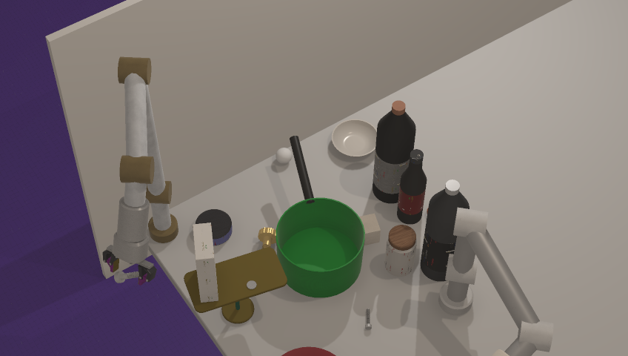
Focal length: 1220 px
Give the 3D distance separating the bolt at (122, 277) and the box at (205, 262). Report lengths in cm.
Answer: 17 cm
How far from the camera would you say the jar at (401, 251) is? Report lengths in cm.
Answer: 271 cm
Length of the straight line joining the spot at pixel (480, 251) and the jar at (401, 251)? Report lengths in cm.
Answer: 28 cm
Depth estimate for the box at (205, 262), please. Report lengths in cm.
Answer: 247 cm
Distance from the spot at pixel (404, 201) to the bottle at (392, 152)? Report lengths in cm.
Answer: 13 cm
